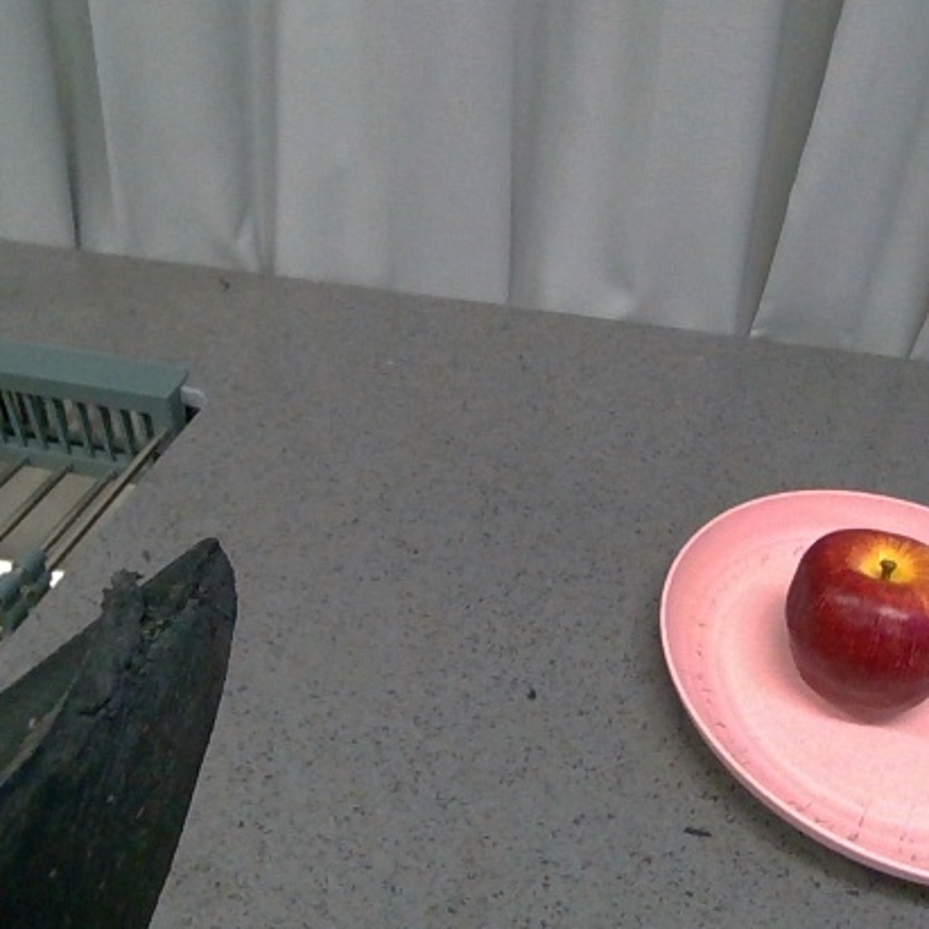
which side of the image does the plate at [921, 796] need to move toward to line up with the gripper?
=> left
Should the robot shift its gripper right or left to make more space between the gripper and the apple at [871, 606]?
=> left
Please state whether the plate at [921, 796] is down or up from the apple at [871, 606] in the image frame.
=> down
